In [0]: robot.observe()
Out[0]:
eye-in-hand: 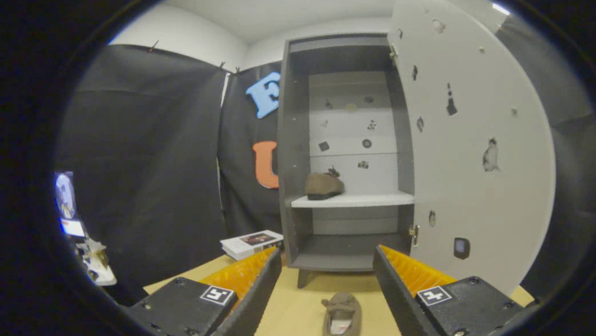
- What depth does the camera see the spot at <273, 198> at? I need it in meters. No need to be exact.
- 1.06 m.
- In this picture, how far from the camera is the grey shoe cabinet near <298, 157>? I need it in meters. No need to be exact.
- 0.62 m.
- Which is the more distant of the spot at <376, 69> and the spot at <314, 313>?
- The spot at <376, 69>.
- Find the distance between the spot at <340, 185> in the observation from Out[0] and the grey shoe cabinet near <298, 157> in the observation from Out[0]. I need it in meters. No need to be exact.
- 0.18 m.
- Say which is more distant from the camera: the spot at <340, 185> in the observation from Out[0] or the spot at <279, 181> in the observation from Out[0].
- The spot at <340, 185> in the observation from Out[0].
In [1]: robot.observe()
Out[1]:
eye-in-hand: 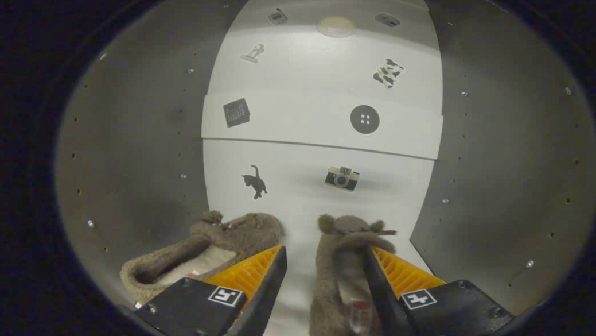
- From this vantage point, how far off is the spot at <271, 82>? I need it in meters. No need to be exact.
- 0.23 m.
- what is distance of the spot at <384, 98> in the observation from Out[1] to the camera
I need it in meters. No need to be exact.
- 0.22 m.
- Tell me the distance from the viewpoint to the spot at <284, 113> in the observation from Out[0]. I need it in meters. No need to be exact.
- 0.52 m.
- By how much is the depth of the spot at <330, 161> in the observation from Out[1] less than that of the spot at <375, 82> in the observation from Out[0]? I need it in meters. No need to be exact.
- 0.47 m.
